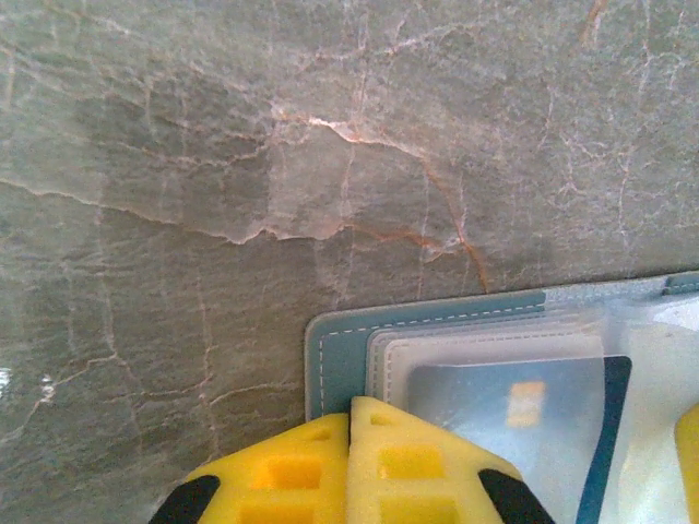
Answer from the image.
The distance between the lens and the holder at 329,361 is 3.6in.
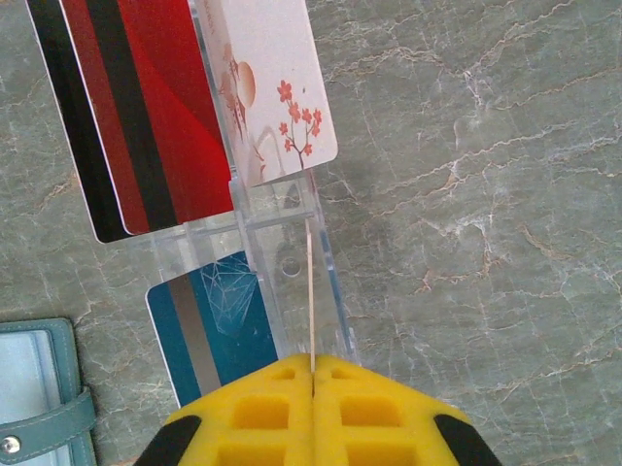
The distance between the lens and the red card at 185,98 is 5.0in.
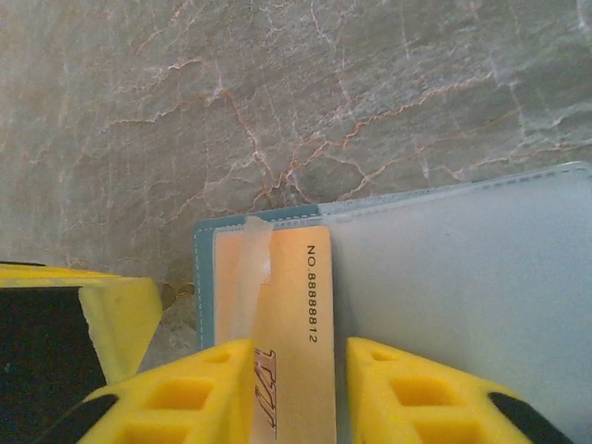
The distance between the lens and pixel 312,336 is 3.8in.
